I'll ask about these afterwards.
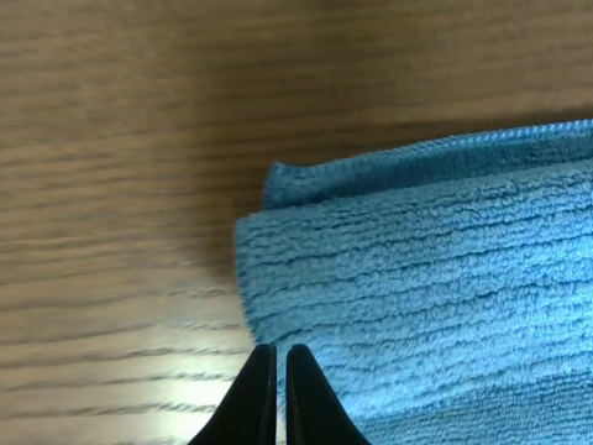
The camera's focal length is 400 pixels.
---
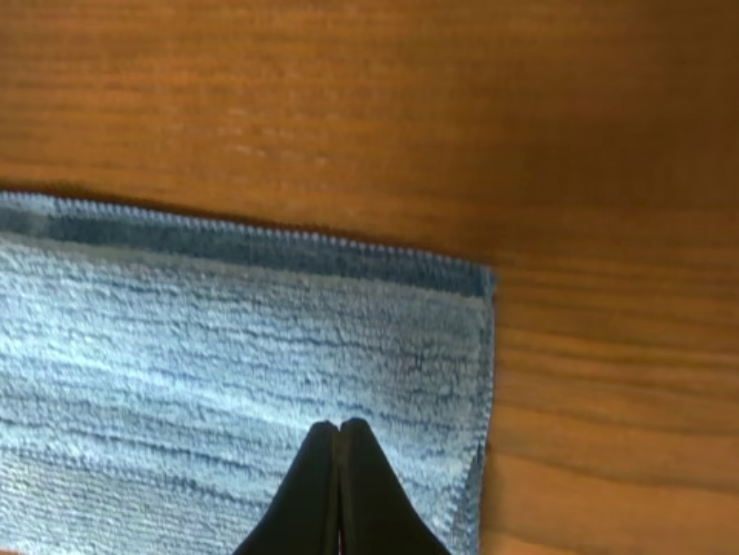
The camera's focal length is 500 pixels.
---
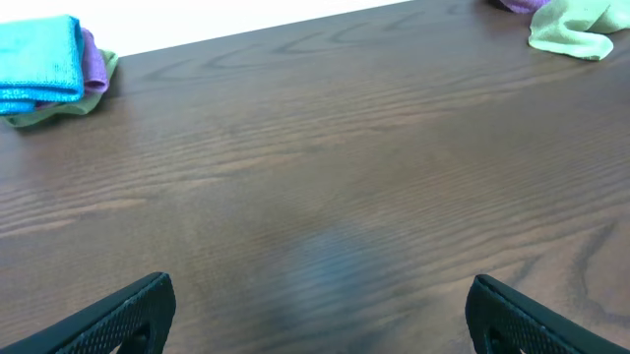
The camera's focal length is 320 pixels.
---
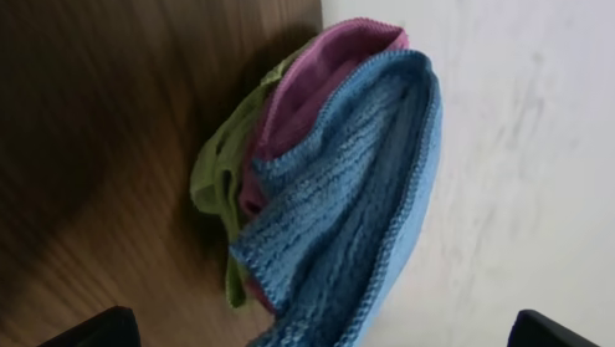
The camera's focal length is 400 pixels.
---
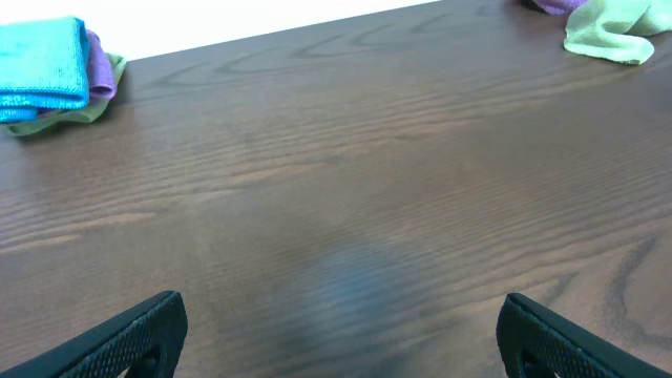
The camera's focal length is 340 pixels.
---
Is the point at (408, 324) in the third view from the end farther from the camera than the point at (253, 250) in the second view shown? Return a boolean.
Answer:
true
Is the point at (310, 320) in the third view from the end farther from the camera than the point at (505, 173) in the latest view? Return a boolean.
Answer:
false
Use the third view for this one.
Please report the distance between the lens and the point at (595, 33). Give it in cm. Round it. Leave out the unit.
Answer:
48
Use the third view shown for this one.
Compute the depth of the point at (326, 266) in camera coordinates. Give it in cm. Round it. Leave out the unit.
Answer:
24
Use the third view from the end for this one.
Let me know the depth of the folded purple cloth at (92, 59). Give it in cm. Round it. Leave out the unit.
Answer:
41
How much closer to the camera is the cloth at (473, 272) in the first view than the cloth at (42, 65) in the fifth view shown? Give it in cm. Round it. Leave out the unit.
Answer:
23
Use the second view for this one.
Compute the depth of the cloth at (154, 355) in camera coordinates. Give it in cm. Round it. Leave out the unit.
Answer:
15
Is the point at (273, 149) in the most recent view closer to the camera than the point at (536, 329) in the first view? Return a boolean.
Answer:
false
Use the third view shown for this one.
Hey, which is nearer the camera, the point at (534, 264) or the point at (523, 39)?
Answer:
point at (534, 264)
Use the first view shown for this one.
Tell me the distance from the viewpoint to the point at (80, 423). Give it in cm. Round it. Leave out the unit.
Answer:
15
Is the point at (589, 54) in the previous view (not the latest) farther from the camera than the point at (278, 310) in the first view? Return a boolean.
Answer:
true
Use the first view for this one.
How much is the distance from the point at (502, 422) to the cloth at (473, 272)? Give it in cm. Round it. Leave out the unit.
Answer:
5
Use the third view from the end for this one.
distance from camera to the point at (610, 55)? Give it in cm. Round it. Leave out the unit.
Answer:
45
